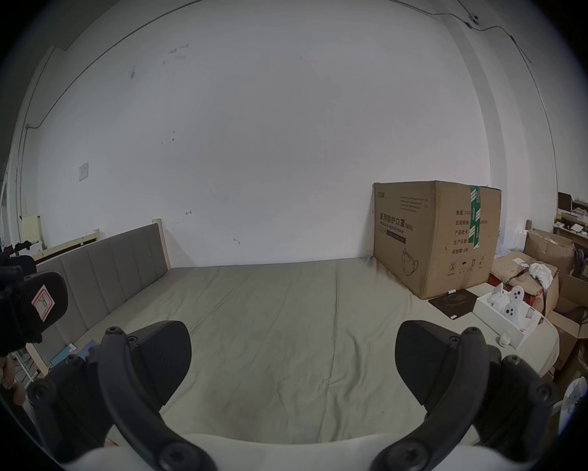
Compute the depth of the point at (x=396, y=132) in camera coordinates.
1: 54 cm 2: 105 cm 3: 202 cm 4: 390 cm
2: 105 cm

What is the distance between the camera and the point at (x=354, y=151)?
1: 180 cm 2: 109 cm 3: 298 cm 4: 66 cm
2: 109 cm

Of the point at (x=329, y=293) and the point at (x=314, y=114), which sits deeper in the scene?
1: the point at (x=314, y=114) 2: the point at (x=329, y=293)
1: the point at (x=314, y=114)

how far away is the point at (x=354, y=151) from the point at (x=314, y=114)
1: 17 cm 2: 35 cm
2: 35 cm

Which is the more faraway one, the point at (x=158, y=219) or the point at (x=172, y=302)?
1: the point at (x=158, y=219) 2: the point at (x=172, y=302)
1: the point at (x=158, y=219)

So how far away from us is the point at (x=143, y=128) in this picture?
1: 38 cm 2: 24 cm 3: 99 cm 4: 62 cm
3: 99 cm

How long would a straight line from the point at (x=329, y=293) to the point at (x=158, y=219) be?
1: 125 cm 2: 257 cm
1: 125 cm

